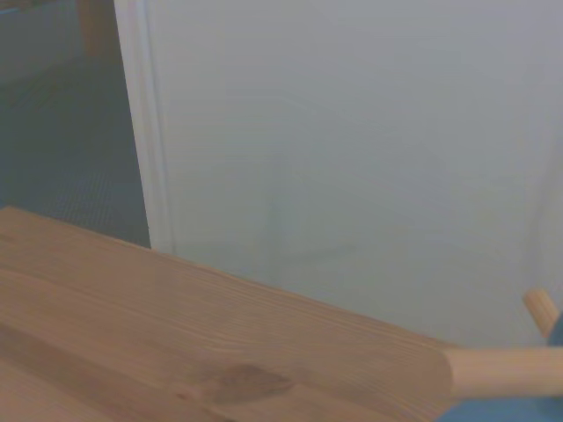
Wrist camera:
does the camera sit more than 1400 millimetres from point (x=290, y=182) no
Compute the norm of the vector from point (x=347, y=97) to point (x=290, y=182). 164 millimetres
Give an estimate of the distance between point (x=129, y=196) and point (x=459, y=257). 1381 millimetres
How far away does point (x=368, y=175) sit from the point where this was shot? 736 millimetres
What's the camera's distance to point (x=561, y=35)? 560 millimetres
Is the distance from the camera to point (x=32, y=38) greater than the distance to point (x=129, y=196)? yes
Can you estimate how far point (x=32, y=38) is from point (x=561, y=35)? 2853 millimetres
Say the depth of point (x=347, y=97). 697 millimetres
